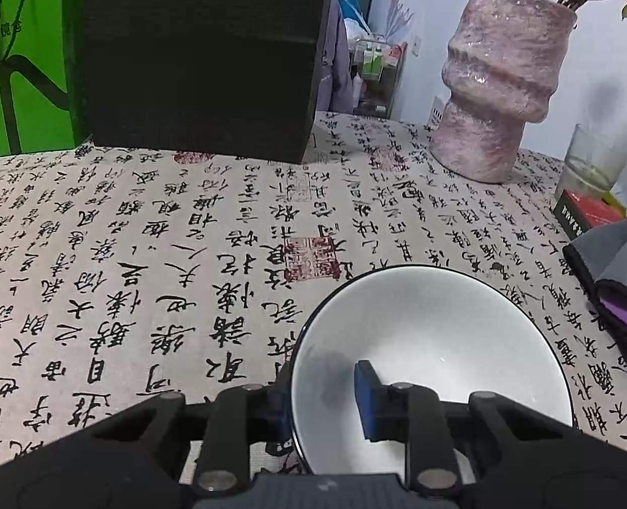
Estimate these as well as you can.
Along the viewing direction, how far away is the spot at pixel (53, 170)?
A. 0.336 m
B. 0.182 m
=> A.
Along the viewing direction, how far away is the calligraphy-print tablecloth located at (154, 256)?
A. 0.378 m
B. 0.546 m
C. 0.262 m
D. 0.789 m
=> C.
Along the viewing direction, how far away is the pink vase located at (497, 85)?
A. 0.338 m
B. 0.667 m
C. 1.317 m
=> A.
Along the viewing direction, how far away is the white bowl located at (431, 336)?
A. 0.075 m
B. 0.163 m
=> B.
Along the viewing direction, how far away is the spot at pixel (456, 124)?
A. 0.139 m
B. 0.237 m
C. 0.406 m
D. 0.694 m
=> C.
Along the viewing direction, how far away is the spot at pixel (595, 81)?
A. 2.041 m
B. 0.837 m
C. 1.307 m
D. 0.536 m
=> D.
